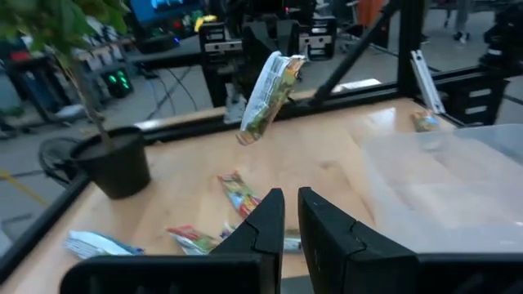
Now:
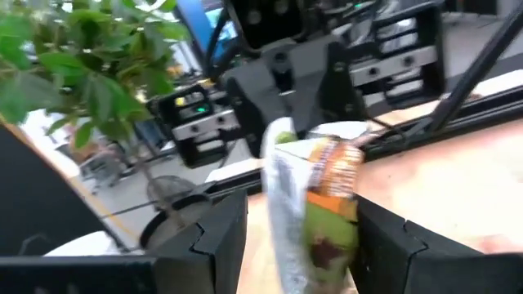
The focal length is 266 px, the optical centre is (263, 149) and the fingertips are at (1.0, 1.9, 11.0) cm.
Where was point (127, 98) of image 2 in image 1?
[83, 20]
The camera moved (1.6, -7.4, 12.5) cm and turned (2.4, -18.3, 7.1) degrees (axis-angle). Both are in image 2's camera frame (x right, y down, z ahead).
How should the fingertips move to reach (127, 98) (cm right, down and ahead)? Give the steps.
In image 1: (83, 20)
Lens distortion: small
Corrected for the turn = (83, 20) rotated by (-2.4, 18.3, -7.1) degrees = (179, 66)
Parallax in x = 179 - 127 = 52 px
Pixels from centre = 179 - 263 = -84 px
Depth = (focal length * move right - pixels from centre * move ahead) / parallax = (266 * 1.6 - (-84) * 12.5) / 52 = (425.6 - (-1050)) / 52 = 1475.6 / 52 = 28.4 cm
Right of the camera ~ -14.7 cm
Down from the camera ~ -5.6 cm
From the fingertips = (right, down, depth) - fingertips = (-14.7, -5.6, 28.4) - (1.0, 1.9, 11.0) = (-15.7, -7.5, 17.4) cm
Between the fingers? no
